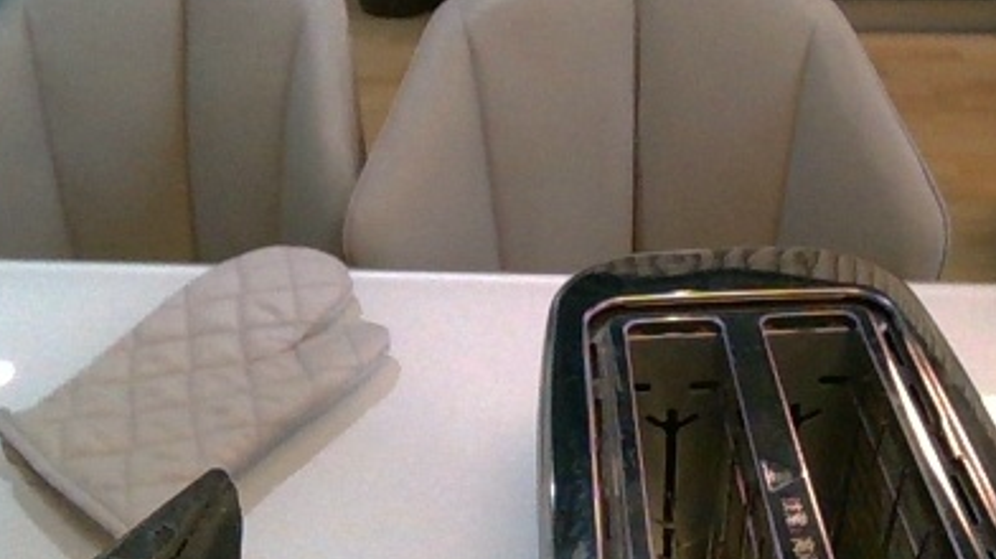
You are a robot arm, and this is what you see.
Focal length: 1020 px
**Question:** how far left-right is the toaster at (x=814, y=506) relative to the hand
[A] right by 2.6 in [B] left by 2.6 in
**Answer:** A

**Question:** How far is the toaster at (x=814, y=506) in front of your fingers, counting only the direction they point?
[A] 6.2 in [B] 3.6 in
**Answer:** A

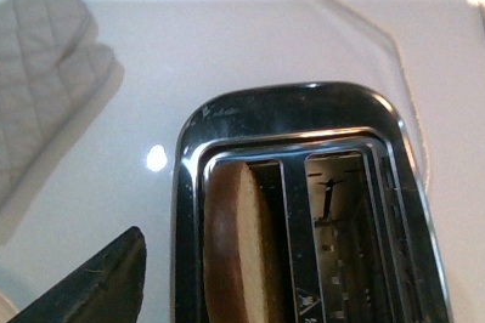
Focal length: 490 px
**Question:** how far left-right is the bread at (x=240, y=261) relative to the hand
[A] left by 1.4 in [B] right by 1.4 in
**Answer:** A

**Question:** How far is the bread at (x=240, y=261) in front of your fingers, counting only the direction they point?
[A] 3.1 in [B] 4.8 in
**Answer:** A

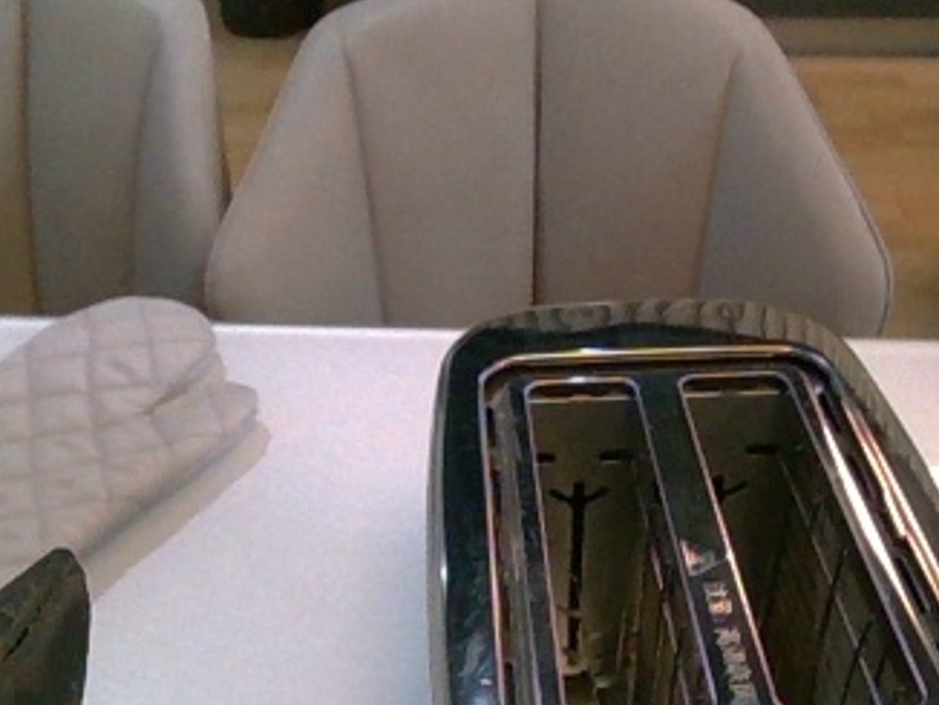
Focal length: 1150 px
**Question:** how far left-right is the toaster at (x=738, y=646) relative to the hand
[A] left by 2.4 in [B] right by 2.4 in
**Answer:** B

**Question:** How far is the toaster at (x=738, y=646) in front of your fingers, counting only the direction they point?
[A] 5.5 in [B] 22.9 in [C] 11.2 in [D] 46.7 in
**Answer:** A

